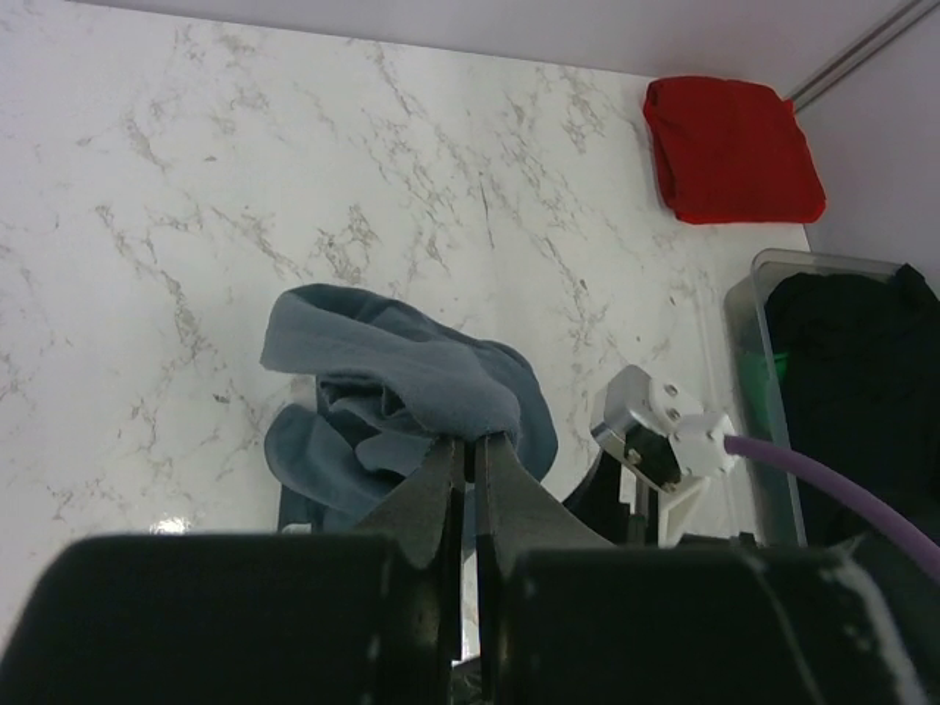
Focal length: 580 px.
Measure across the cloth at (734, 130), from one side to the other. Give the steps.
Actual span ≈ 19.9 cm
Edges: (734, 81), (734, 221)
Span in the image = 221 - 81 = 140 px
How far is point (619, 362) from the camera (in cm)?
68.7
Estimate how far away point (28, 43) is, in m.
0.551
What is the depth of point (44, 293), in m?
0.502
